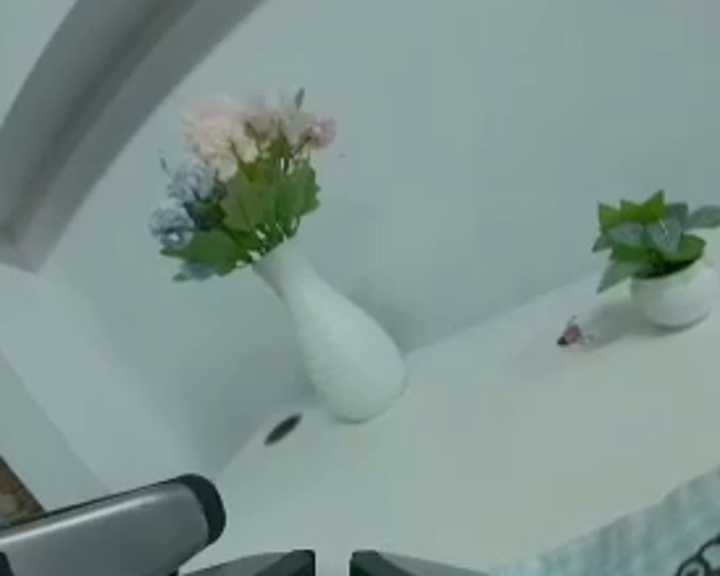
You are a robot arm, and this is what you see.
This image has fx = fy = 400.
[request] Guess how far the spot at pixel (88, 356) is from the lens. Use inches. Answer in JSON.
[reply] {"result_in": 31.5}
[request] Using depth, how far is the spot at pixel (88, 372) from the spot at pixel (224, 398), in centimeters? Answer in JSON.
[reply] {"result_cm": 34.2}
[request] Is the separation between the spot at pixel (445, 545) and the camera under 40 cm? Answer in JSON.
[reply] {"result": true}
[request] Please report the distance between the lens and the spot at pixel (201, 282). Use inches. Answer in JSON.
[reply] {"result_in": 28.3}
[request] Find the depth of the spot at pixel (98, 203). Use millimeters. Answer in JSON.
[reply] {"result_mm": 717}
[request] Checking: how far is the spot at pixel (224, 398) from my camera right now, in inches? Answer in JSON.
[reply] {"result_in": 30.7}
